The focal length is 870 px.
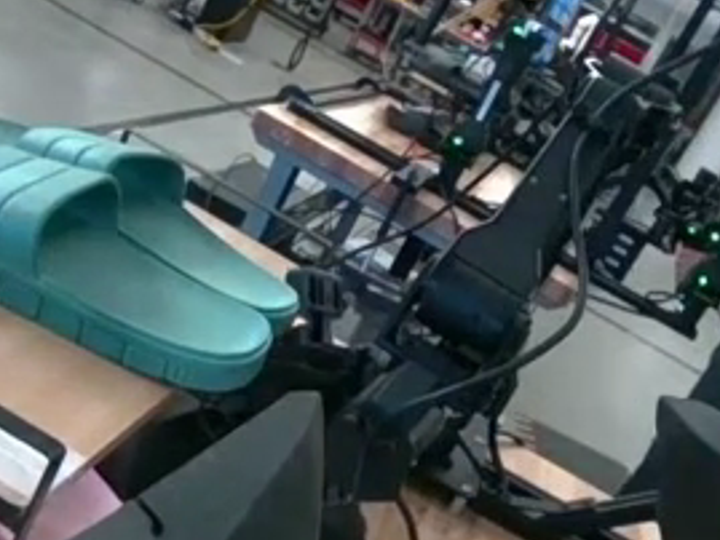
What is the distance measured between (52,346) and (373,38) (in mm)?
4762

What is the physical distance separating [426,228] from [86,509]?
1281 mm

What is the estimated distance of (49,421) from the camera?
1.400 ft

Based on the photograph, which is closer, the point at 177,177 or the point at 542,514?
the point at 177,177

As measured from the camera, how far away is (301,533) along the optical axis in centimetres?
9.2

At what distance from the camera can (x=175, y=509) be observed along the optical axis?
7.4 centimetres

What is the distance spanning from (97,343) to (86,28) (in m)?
4.792

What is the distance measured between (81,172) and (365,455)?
0.854ft

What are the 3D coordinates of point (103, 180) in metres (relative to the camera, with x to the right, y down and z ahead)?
(-0.154, -0.054, 0.539)

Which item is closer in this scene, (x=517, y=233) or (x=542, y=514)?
(x=517, y=233)

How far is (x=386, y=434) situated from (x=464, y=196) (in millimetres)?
1292

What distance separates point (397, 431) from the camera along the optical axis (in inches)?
22.98

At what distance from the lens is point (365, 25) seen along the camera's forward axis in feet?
16.457

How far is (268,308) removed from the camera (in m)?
0.571

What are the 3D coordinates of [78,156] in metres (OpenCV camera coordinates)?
(-0.179, -0.073, 0.571)

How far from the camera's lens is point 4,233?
47.9 centimetres

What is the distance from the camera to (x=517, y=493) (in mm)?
845

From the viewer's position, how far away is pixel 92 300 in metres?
0.486

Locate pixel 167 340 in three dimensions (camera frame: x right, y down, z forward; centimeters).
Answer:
(-10.5, 3.9, 48.5)

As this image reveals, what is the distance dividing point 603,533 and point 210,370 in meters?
0.508
